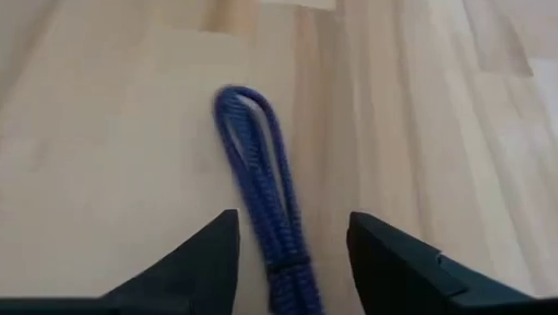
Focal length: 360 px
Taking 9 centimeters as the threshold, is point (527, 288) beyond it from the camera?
Yes.
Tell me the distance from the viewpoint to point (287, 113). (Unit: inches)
5.8 inches.
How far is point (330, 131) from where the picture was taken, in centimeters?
It's about 14.6 centimeters away.
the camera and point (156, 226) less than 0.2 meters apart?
Yes.
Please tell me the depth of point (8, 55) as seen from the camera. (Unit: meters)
Approximately 0.146 meters.
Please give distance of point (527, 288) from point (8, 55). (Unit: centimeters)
22.1 centimeters or so.
